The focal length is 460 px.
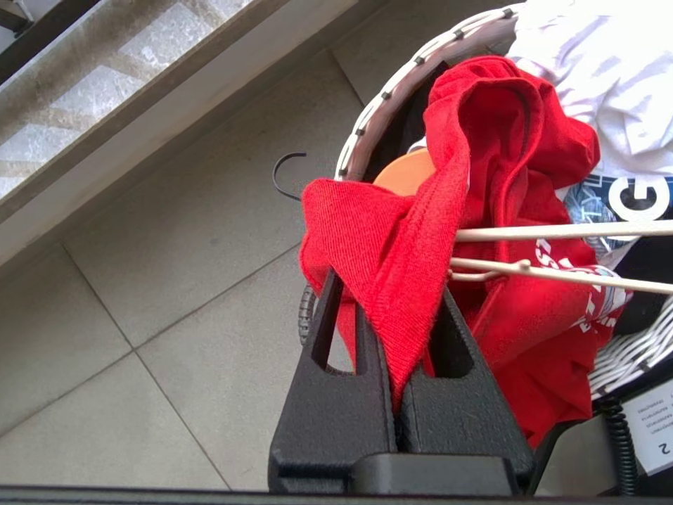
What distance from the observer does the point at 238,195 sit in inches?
31.68

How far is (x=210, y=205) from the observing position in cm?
81.2

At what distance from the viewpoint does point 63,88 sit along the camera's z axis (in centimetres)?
52.3

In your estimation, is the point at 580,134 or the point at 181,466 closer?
the point at 580,134

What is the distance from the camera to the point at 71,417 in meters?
0.918

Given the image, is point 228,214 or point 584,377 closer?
point 584,377

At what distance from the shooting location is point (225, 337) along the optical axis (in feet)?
2.800

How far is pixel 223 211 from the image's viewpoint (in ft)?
2.664

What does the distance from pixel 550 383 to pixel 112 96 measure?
53.8 centimetres

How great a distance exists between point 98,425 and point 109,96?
695mm

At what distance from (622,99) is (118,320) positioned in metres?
0.854

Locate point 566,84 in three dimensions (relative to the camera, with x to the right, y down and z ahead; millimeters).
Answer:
(191, -140, 381)

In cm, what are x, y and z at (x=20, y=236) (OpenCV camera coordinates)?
(-51.2, -2.5, 73.9)

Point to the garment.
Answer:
[394,238]

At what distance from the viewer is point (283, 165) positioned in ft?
2.596

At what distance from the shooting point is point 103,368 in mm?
891

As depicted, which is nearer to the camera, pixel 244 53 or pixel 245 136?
pixel 244 53

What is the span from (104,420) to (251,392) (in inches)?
12.42
